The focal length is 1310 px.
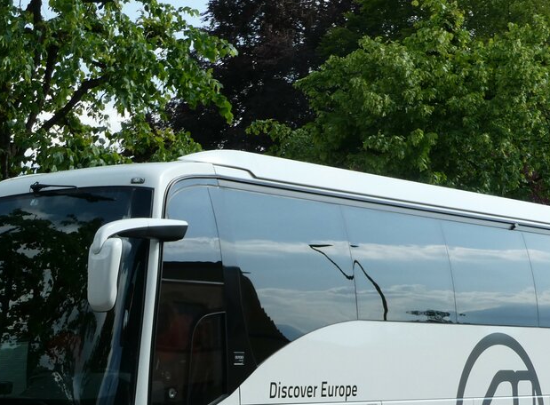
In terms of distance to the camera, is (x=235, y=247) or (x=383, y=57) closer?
(x=235, y=247)

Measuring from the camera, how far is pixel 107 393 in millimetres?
8768

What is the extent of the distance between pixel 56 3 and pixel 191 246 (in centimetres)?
756

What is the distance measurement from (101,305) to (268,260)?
2516 millimetres

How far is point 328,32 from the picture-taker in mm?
37880

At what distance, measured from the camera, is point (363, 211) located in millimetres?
11473

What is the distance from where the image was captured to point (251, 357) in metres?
9.79

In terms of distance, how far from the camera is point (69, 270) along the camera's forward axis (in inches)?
364

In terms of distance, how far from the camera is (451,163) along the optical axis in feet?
79.5

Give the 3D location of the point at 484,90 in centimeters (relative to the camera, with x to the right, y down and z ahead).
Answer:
(390, -209, 2443)

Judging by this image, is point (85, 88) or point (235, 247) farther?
point (85, 88)

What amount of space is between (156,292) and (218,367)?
2.59 feet

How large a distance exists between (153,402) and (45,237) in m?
1.52

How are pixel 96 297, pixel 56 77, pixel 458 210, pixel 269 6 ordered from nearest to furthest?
pixel 96 297 < pixel 458 210 < pixel 56 77 < pixel 269 6

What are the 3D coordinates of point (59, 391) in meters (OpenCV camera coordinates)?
(-1.46, 1.28, 8.86)

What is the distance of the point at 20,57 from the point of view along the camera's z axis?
15.8 metres

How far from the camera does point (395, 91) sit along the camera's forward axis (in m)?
24.4

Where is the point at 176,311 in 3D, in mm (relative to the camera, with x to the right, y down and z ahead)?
(-696, 768, 9231)

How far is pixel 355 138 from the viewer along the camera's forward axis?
85.8 feet

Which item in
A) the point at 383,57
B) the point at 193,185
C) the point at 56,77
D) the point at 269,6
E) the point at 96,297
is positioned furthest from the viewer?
the point at 269,6

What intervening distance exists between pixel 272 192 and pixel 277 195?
68 mm

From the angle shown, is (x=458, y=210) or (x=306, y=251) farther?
(x=458, y=210)

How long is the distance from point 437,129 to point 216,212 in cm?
1505
